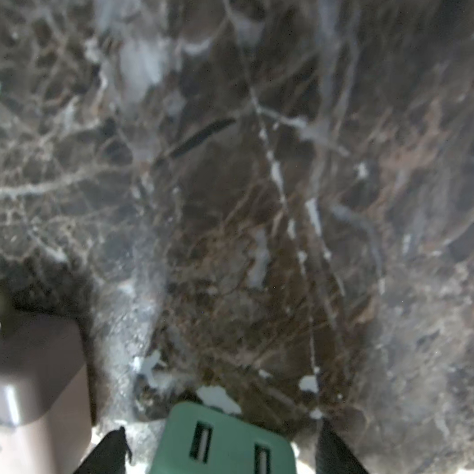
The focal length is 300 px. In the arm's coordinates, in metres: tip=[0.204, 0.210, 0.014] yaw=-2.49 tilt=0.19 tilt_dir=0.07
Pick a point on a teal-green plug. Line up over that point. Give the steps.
Teal-green plug: at (221, 471)
Where the gripper would land: (219, 436)
Gap right in the image ≈ 0.003 m
Gap up in the image ≈ 0.005 m, after correcting for the viewing angle (in raw pixels, the point is below the landing spot)
Image right, in the arm's axes = (cos(yaw), sin(yaw)) = (cos(-2.49), sin(-2.49)) = (-0.795, -0.606)
Image up, in the arm's axes = (-sin(yaw), cos(yaw)) = (0.606, -0.795)
Move = gap right × image right + gap up × image up = 0.003 × (-0.795, -0.606) + 0.005 × (0.606, -0.795) = (0.001, -0.006) m
Goal = tip + move = (0.204, 0.210) + (0.001, -0.006) = (0.205, 0.204) m
Length of the move = √(0.001² + (-0.006)²) = 0.006 m
Lined up before moving (within 0.02 m)? 0.006 < 0.02, so yes
